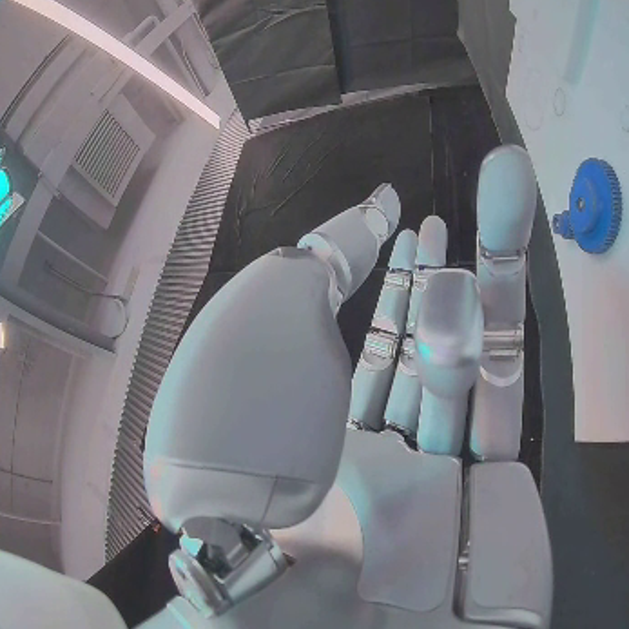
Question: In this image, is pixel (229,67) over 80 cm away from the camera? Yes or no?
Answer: Yes.

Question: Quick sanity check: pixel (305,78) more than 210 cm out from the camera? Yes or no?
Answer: No.

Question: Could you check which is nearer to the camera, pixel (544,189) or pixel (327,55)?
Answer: Pixel (544,189).

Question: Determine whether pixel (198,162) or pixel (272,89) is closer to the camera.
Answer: Pixel (272,89).

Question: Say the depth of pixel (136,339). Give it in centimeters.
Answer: 137.9 cm.

